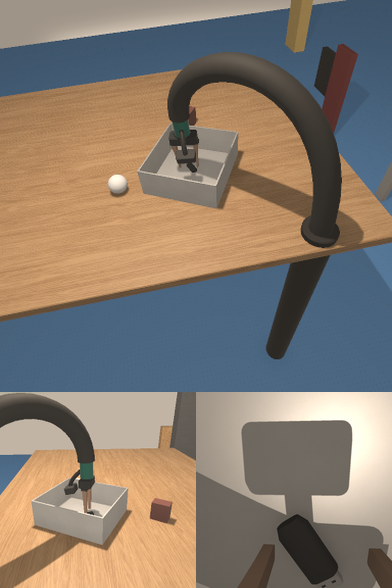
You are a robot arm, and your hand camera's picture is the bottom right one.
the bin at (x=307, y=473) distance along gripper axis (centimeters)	1.2
